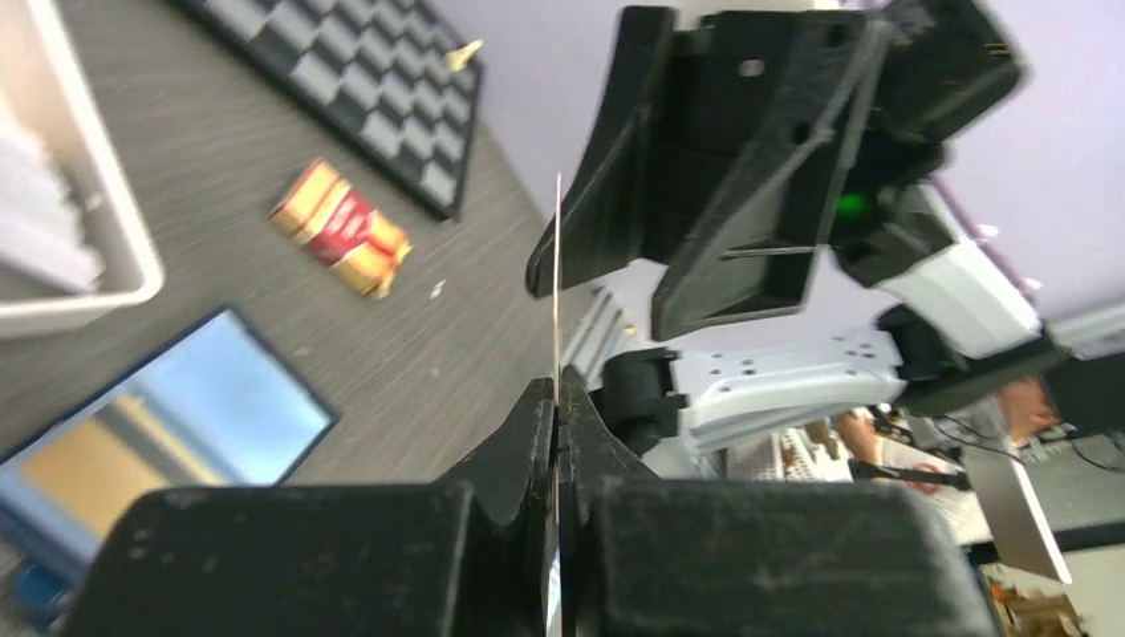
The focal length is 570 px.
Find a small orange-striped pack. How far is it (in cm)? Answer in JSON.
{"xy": [329, 219], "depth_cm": 43.9}
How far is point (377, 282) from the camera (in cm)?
45.9
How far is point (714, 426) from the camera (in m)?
0.767
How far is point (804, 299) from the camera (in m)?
0.211
